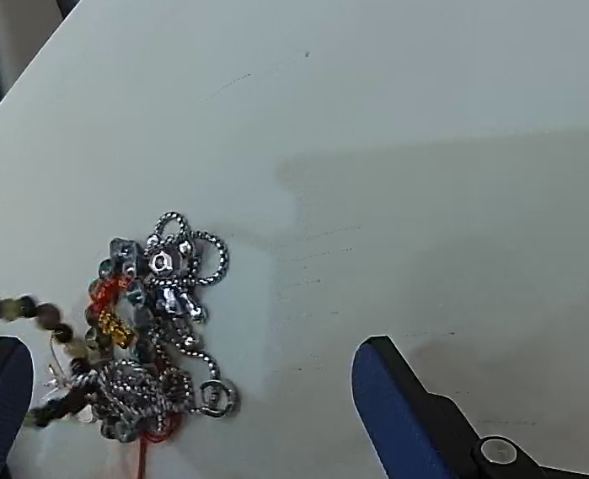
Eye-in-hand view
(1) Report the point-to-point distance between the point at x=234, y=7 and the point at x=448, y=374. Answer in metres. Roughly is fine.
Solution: 0.14 m.
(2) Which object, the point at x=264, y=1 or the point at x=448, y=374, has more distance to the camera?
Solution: The point at x=264, y=1.
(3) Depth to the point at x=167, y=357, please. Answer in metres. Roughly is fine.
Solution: 0.17 m.
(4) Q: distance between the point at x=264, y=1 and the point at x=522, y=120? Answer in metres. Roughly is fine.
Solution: 0.10 m.
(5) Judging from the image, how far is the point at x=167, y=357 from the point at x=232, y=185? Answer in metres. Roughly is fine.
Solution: 0.06 m.
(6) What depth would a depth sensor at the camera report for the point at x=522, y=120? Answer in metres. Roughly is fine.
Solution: 0.12 m.
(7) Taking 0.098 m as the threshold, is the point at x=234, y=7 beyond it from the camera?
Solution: Yes.
